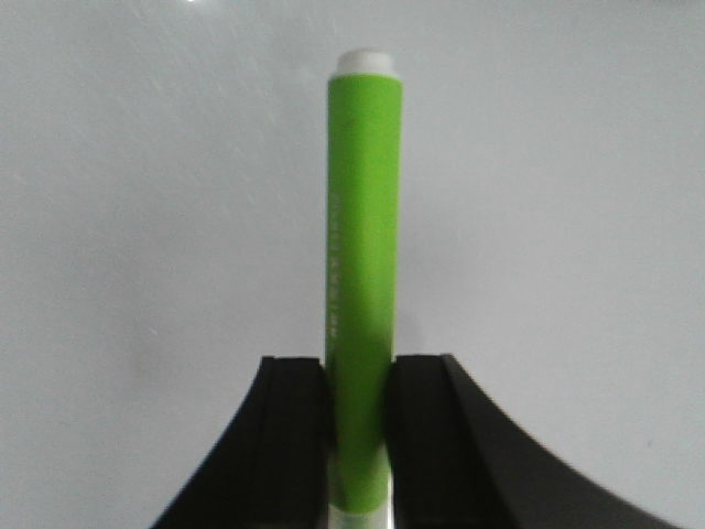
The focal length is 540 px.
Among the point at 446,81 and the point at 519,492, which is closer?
the point at 519,492

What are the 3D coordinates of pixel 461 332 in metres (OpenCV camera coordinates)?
(0.039, 0.028, 0.188)

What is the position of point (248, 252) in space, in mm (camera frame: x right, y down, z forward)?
(-34, 0, 181)

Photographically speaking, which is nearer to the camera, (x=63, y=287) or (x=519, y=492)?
(x=519, y=492)

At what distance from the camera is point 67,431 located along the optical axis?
0.579 feet

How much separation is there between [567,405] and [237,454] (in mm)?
147

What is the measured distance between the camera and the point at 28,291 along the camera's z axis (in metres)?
0.17

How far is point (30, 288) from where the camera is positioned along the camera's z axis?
0.574ft

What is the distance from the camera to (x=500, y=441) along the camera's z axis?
0.08 meters

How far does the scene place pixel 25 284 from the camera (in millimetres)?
175

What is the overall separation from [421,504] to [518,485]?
0.01m

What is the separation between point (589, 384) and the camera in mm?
192

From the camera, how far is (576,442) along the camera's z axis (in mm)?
192

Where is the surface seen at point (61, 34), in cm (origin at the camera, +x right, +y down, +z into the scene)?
(-9.0, -6.8, 17.2)

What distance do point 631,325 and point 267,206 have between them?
0.13 meters

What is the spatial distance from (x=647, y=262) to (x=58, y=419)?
20.5cm

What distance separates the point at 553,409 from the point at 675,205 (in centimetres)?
8.4

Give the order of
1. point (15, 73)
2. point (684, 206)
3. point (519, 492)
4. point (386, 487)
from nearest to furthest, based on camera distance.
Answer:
point (519, 492) < point (386, 487) < point (15, 73) < point (684, 206)

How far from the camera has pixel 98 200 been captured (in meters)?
0.18

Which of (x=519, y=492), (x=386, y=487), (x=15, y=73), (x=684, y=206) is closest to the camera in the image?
(x=519, y=492)

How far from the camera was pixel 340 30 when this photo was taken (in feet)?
0.59

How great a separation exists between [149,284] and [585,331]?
0.15 metres
